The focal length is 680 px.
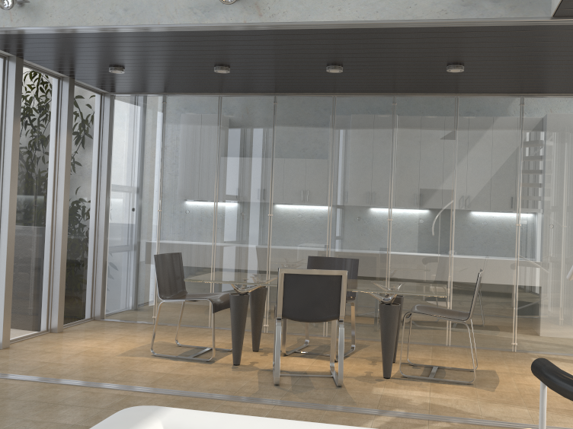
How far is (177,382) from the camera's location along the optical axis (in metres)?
5.30

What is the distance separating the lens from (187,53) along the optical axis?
5831 mm

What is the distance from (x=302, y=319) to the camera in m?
5.31

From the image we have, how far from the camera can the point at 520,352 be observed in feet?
22.9

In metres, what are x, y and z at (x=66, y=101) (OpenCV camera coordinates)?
(-2.32, -1.19, 7.15)

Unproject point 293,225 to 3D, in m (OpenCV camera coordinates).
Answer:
(0.08, 0.12, 7.55)

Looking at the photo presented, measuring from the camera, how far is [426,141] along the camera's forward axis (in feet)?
23.8

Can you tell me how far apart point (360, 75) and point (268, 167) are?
5.52ft

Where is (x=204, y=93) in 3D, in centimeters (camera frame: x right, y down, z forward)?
(-94, -139, 778)

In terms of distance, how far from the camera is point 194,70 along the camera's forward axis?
6.51 metres

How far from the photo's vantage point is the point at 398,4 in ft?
15.0

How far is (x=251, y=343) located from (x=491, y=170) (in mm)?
3094

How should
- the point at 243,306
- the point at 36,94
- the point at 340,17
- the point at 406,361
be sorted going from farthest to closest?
the point at 36,94, the point at 406,361, the point at 243,306, the point at 340,17

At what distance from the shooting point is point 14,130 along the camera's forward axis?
628 cm

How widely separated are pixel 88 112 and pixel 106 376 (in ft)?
11.6

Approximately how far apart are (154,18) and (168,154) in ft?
9.87

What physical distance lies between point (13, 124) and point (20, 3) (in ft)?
4.61

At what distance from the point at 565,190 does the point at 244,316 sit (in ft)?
11.8

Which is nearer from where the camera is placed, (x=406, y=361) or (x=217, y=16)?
(x=217, y=16)

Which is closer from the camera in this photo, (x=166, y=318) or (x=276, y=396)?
(x=276, y=396)

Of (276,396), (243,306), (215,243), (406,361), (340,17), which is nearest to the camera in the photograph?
(340,17)

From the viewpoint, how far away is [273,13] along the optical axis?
15.7 ft

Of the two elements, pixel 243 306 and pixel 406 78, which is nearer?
pixel 243 306
